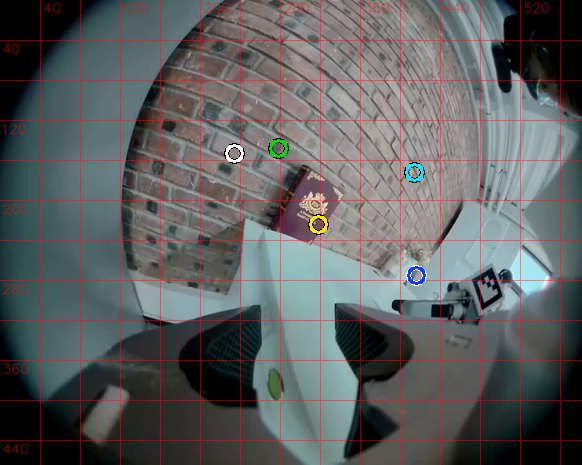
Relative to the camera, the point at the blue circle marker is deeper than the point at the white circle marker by eighty-four centimetres.
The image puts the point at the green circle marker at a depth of thirty-three centimetres.
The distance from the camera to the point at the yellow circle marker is forty-four centimetres.
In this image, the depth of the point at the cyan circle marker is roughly fifty centimetres.
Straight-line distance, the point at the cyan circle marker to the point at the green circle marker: sixty-four centimetres.
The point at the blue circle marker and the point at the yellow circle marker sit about one hundred forty-nine centimetres from each other.
